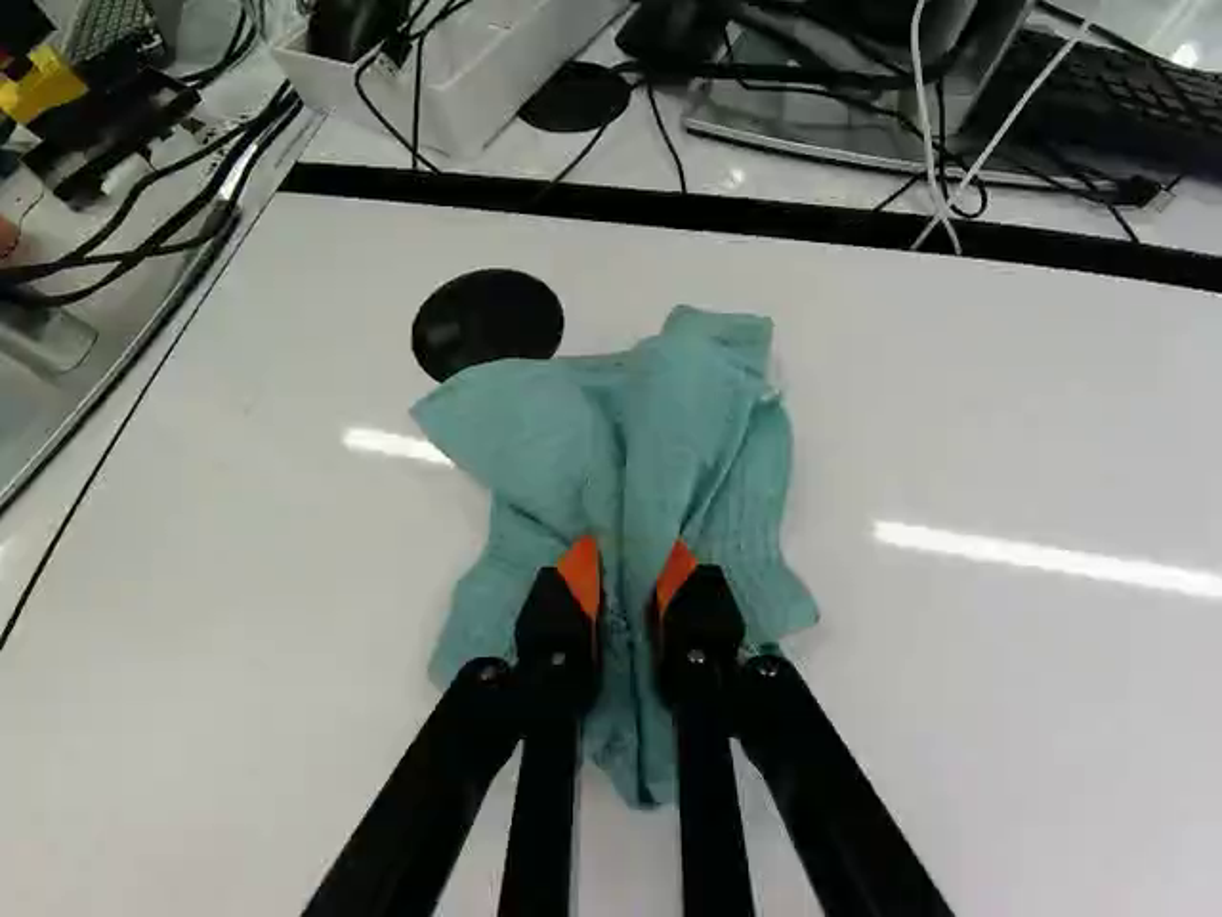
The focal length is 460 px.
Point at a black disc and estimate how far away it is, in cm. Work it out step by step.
Position in the image: (484, 321)
Edges: (410, 336), (560, 304)
Size in the image = sqrt((560 - 410)^2 + (336 - 304)^2) = 153 px
Real size: about 8.9 cm
Depth = focal length * real size / size in the image = 460 * 8.9 / 153 = 26.8 cm
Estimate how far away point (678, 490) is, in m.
0.18
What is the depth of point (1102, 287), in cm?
27.1
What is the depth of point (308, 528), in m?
0.22
